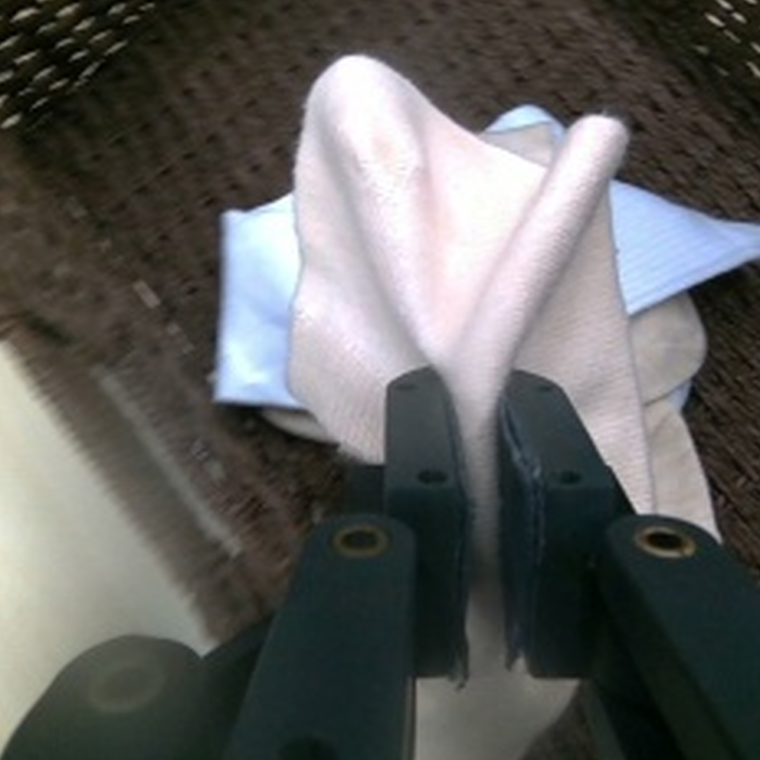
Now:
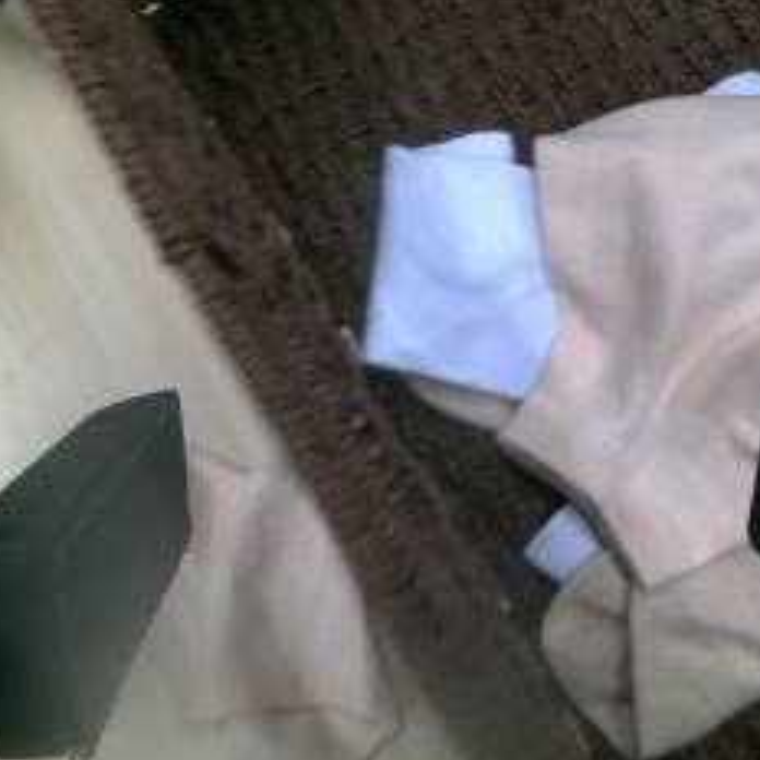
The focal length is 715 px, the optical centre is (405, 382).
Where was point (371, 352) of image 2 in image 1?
[221, 391]
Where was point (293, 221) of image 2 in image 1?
[155, 287]
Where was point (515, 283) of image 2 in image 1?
[340, 314]
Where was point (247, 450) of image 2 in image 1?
hidden
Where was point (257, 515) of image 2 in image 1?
hidden
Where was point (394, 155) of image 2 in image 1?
[230, 219]
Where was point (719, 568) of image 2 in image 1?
hidden
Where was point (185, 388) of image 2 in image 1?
hidden
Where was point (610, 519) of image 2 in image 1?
hidden
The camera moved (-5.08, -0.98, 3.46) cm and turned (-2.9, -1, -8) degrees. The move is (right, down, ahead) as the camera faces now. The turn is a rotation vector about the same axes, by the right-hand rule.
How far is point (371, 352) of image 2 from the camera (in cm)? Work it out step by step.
In image 1: (221, 391)
Lens distortion: small
With the camera's turn undone = (221, 391) rotated by (2.9, 1, 8) degrees = (237, 330)
Shift in x = 237 - 371 = -134 px
Pixels from centre = 237 - 405 = -168 px
Depth = (focal length * move right - pixels from centre * move ahead) / shift = (715 * (-5.08) - (-168) * 3.46) / (-134) = (-3632.2 - (-581.28)) / (-134) = -3050.92 / (-134) = 22.8 cm
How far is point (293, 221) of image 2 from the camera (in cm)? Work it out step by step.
In image 1: (155, 287)
Lens distortion: small
With the camera's turn undone = (155, 287) rotated by (2.9, 1, 8) degrees = (185, 217)
Shift in x = 185 - 293 = -108 px
Pixels from centre = 185 - 405 = -220 px
Depth = (focal length * move right - pixels from centre * move ahead) / shift = (715 * (-5.08) - (-220) * 3.46) / (-108) = (-3632.2 - (-761.2)) / (-108) = -2871 / (-108) = 26.6 cm
